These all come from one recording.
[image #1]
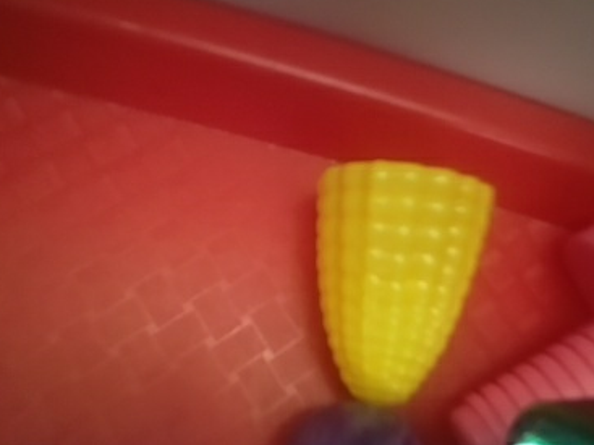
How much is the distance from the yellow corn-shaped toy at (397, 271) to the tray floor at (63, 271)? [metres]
0.064 m
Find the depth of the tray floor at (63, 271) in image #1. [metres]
0.103 m
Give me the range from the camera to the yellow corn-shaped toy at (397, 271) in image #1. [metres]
0.090 m
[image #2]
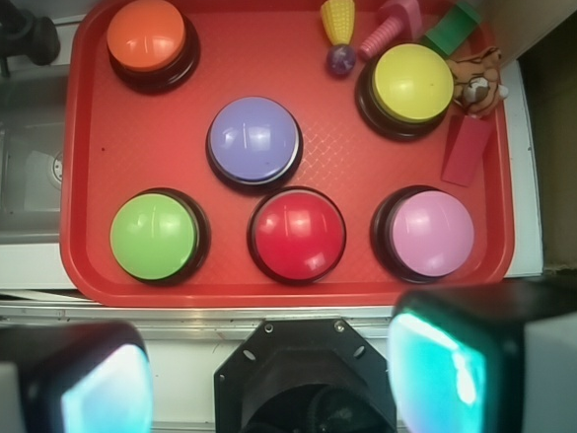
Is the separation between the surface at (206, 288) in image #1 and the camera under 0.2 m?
Yes
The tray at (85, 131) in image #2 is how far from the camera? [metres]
0.298 m
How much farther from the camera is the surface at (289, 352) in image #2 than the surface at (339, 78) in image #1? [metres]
0.162 m
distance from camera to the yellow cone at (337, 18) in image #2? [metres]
0.294 m
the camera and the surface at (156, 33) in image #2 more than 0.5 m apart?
No
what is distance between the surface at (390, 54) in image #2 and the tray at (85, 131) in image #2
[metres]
0.288 m
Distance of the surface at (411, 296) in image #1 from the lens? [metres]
0.090 m
